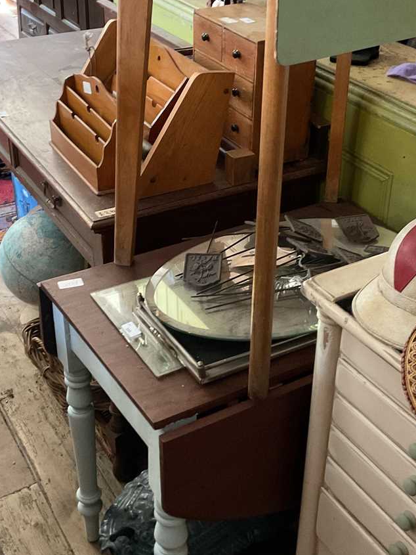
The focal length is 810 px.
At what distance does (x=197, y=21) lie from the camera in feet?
6.58

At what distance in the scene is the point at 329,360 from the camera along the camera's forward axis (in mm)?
1376

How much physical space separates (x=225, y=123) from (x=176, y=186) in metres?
0.21

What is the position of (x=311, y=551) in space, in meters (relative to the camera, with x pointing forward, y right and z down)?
(1.62, 0.20, 0.54)

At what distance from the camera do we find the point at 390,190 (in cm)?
199

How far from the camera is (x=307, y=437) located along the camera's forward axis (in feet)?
5.22

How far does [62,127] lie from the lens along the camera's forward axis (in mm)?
2170

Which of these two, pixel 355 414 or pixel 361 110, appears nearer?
pixel 355 414

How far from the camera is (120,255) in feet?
6.13

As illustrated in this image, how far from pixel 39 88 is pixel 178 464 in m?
1.52

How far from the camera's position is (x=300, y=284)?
167 centimetres

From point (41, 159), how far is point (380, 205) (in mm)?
911

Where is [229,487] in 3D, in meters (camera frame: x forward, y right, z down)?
(1.58, 0.04, 0.40)

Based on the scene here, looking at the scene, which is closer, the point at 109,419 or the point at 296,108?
the point at 296,108

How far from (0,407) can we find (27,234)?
0.57 m

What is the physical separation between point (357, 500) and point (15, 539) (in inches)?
44.9

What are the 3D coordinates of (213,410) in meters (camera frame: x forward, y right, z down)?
(1.52, 0.01, 0.25)

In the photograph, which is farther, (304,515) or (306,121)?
(306,121)

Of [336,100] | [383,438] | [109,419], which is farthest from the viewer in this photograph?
[109,419]

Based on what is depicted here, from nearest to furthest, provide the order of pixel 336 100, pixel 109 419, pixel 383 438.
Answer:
pixel 383 438
pixel 336 100
pixel 109 419

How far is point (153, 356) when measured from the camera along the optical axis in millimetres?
1579

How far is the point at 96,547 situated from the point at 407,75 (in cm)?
146

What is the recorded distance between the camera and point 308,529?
1607 millimetres
